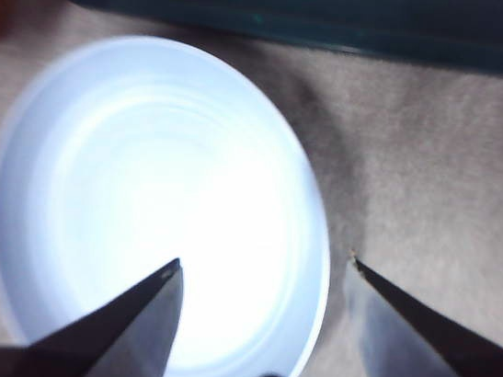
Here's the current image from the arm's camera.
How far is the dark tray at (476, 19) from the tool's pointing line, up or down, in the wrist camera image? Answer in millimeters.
75 mm up
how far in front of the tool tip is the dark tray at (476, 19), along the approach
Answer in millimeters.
approximately 77 mm
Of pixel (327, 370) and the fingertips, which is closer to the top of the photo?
the fingertips
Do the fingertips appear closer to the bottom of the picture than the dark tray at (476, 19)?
yes
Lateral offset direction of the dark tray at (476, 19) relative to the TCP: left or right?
right
